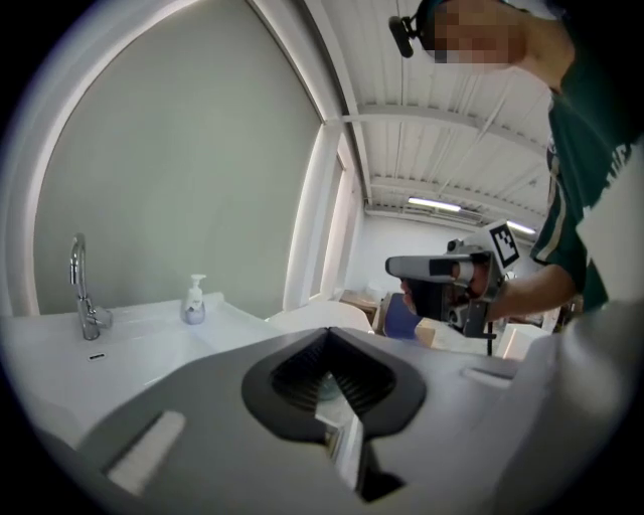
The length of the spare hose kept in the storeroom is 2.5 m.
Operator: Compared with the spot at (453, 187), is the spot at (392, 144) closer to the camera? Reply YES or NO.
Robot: YES
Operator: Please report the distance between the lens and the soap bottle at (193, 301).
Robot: 0.38 m
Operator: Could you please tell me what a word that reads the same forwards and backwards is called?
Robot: A word that reads the same forwards and backwards is called a palindrome.
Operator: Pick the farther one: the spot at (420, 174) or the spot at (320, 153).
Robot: The spot at (420, 174)
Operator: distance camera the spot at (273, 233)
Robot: 1.09 m
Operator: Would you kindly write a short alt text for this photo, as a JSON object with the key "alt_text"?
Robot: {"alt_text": "Fisheye view of a white washbasin on the left and a person in a green top holding a gripper device on the right"}
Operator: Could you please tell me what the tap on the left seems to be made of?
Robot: Shiny, chrome-like metal
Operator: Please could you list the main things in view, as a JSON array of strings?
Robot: ["tap", "white sink", "pump bottle", "person in a green top", "hand-held gripper device", "black and white square marker", "ceiling lights", "grey panel"]
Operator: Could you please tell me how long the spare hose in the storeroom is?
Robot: The spare hose is 2.5 m long.
